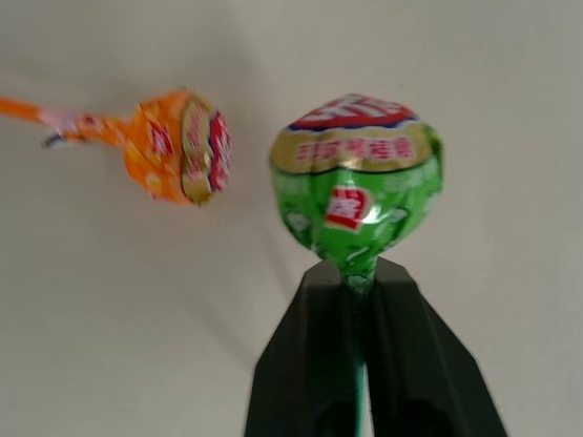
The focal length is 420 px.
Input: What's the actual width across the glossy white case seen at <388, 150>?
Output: Not in the image.
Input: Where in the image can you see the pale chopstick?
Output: Not visible.
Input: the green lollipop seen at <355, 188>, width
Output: Approx. 3.0 cm.
